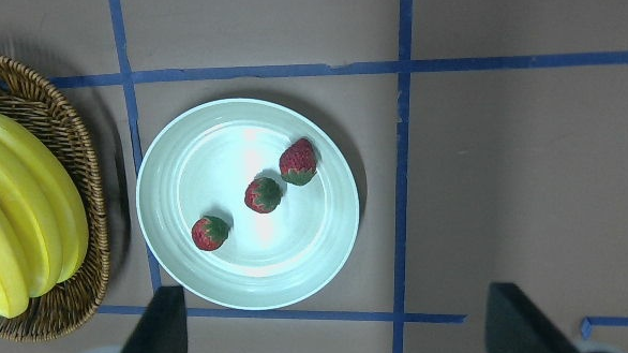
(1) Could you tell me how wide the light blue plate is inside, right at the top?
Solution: 0.189 m
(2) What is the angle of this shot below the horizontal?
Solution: 71 deg
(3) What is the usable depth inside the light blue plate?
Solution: 0.021 m
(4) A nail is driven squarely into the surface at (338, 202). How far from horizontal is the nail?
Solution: 66 deg
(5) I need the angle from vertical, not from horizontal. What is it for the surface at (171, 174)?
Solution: 70 deg
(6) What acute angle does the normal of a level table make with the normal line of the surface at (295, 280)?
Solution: 28 deg
